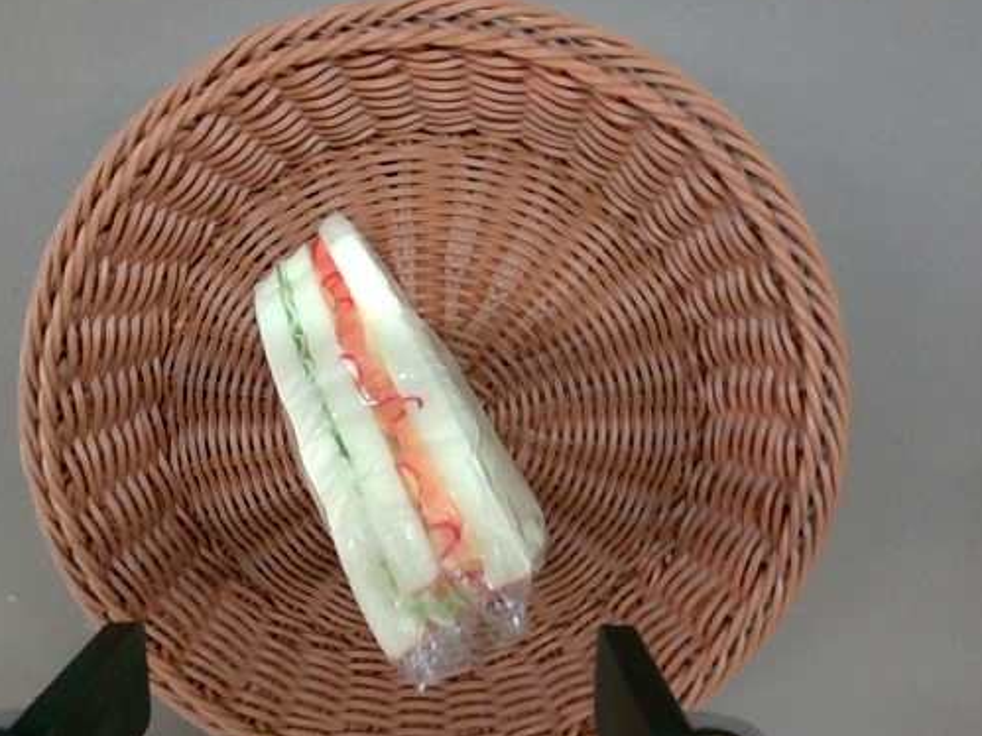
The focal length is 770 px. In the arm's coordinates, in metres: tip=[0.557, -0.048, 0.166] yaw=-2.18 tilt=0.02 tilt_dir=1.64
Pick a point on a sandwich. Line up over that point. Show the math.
Sandwich: pixel (392, 451)
Spot straight below the gripper: (390, 557)
Error right in the picture ≈ -0.001 m
Error up in the picture ≈ 0.024 m
Picture right, in the arm's axes = (cos(yaw), sin(yaw)) = (cos(-2.18), sin(-2.18)) = (-0.572, -0.820)
Picture up, in the arm's axes = (-sin(yaw), cos(yaw)) = (0.820, -0.572)
Move = error right × picture right + error up × picture up = -0.001 × (-0.572, -0.820) + 0.024 × (0.820, -0.572) = (0.020, -0.013) m
Target = tip + move = (0.557, -0.048) + (0.020, -0.013) = (0.577, -0.061) m
Distance to move = √(0.020² + (-0.013)²) = 0.024 m
Lined up already (within 0.02 m)? 0.024 ≥ 0.02, so no
